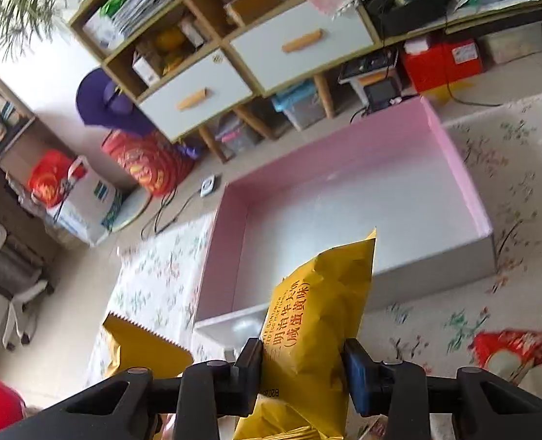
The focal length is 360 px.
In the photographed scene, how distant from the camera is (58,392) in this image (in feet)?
3.737

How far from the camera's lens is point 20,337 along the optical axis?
1.592 m

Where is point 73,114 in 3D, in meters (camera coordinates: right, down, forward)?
(-0.967, -0.536, 1.529)

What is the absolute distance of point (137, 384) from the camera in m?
0.078

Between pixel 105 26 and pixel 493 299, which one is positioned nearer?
pixel 493 299

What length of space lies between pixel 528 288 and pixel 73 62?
1.690m

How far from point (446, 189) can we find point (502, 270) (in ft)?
0.326

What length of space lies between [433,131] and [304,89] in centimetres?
82.8

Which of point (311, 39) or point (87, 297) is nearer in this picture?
point (311, 39)

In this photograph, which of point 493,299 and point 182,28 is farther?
point 182,28

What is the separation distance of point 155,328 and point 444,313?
0.335 meters

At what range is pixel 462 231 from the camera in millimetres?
261

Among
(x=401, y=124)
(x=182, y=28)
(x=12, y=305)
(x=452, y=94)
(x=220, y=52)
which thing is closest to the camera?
(x=401, y=124)

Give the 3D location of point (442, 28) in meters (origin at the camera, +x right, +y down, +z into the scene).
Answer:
(0.459, -0.553, 0.829)

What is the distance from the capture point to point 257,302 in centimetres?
34.3

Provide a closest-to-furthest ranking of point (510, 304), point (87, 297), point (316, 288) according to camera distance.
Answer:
point (316, 288), point (510, 304), point (87, 297)

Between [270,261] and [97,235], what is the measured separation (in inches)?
62.32

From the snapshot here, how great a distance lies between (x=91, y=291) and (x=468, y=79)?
1.643 m

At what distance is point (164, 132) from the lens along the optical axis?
1223 millimetres

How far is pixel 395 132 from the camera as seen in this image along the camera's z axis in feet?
1.197

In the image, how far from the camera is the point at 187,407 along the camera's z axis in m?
0.069

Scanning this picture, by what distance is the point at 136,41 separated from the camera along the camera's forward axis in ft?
3.586

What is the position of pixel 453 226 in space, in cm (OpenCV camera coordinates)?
(14.8, 0.2, 26.9)
